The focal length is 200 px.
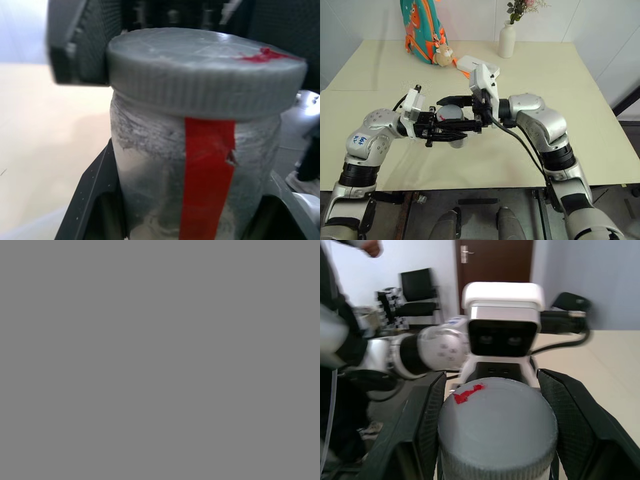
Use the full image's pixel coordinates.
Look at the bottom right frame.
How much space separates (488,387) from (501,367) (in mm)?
62

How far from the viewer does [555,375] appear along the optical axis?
85 millimetres

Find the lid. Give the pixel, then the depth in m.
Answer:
(496, 422), 0.076 m

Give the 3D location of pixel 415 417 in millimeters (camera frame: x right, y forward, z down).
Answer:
(-19, 62, 18)

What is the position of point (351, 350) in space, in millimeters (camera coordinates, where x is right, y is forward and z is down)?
(-165, 259, -11)

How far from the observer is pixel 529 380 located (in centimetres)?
14.6

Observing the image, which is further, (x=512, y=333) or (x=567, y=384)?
(x=512, y=333)

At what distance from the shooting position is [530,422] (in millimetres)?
76

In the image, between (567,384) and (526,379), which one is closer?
(567,384)

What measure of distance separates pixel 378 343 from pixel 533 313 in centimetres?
23.1

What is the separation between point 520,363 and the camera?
0.15 meters

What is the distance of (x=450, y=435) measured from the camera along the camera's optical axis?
7.3 centimetres

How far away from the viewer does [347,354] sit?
0.26 meters

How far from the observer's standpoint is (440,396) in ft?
0.28

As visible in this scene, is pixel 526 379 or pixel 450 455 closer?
pixel 450 455

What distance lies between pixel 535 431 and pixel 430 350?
0.19 metres

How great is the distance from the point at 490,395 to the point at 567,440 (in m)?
0.03

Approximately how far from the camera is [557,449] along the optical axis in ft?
0.25
